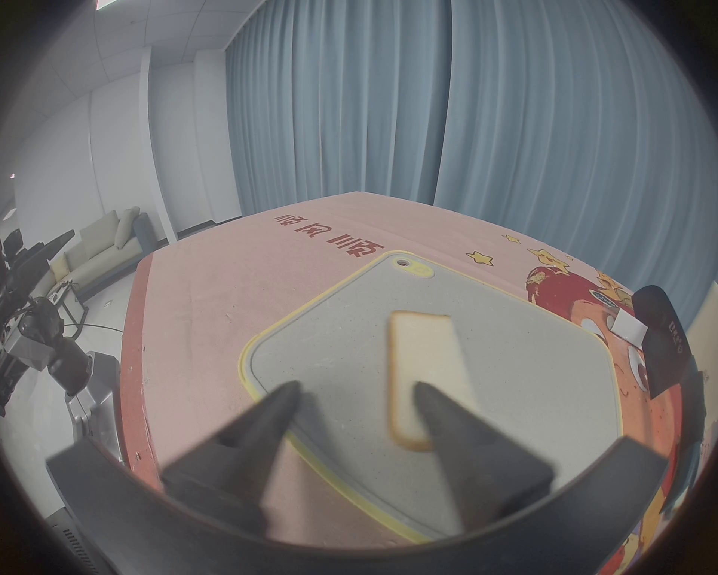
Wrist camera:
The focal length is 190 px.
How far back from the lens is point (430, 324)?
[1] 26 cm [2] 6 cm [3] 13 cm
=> [3]
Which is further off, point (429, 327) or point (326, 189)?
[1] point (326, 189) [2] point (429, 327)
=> [1]
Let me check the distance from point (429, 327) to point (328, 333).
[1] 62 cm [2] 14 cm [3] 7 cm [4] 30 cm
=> [3]
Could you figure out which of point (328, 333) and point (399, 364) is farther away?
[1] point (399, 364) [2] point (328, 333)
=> [2]
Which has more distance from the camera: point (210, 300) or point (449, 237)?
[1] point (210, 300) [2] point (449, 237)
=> [2]
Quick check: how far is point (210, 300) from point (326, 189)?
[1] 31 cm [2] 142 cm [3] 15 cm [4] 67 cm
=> [2]
